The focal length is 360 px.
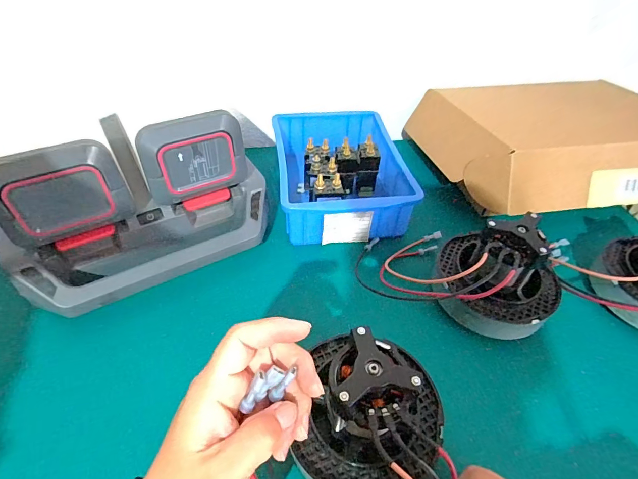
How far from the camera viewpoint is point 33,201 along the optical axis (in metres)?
0.33

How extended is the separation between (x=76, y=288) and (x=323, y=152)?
0.34 m

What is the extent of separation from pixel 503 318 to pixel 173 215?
14.80 inches

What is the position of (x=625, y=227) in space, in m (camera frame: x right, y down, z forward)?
(0.449, -0.017, 0.523)

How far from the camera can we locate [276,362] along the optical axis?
0.713 ft

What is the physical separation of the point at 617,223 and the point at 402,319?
1.235 ft

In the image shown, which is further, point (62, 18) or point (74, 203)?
point (62, 18)

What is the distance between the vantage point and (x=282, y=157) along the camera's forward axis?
0.49 m

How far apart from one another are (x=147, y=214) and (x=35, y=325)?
0.16 meters

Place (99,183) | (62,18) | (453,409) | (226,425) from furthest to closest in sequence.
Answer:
(62,18)
(453,409)
(99,183)
(226,425)

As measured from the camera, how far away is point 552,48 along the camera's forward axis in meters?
0.68

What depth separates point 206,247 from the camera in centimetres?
42.3

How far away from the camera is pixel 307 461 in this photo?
0.26 metres

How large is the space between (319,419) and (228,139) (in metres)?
0.29

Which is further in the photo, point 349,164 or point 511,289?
point 349,164

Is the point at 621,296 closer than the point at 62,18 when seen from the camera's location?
Yes

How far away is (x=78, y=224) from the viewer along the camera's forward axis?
35.9 centimetres

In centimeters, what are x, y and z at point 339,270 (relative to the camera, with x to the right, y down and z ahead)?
(2.6, 3.9, 44.9)

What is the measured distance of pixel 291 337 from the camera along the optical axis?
0.20m

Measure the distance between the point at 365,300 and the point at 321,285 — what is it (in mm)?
56

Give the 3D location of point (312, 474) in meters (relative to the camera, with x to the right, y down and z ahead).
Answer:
(-0.005, 0.170, 0.258)

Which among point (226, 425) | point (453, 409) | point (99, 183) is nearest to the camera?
point (226, 425)

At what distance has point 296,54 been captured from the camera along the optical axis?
0.86m
